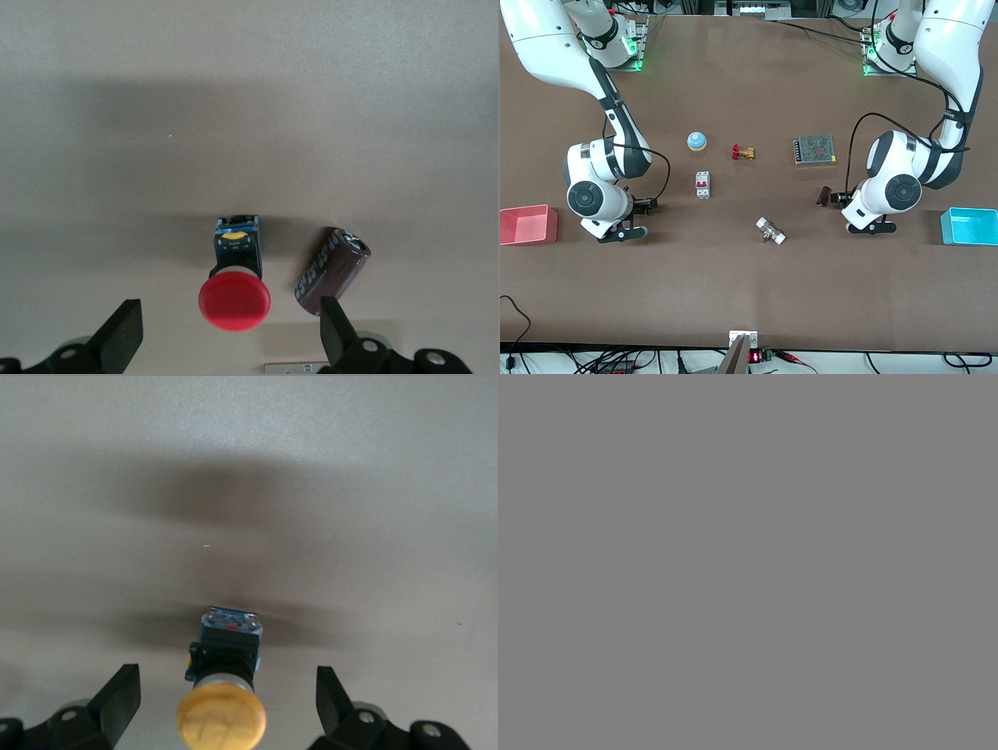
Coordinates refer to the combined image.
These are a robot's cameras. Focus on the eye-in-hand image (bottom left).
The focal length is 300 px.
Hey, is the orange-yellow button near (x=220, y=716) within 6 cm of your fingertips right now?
yes
